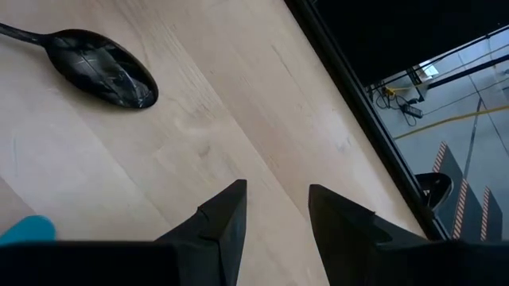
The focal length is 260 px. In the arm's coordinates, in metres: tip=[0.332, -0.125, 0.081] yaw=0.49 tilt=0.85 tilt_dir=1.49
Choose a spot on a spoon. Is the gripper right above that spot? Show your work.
Spoon: at (91, 59)
Spot straight below the gripper: (202, 206)
Error right in the picture ≈ -0.083 m
Error up in the picture ≈ 0.080 m
Picture right, in the arm's axes = (cos(yaw), sin(yaw)) = (cos(0.49), sin(0.49)) = (0.882, 0.471)
Picture up, in the arm's axes = (-sin(yaw), cos(yaw)) = (-0.471, 0.882)
Move = error right · picture right + error up · picture up = -0.083 · (0.882, 0.471) + 0.080 · (-0.471, 0.882) = (-0.111, 0.031) m
New position = tip + move = (0.332, -0.125) + (-0.111, 0.031) = (0.221, -0.094) m
Distance to move = √((-0.111)² + 0.031²) = 0.115 m
Lined up (within 0.02 m)? 0.115 ≥ 0.02, so no
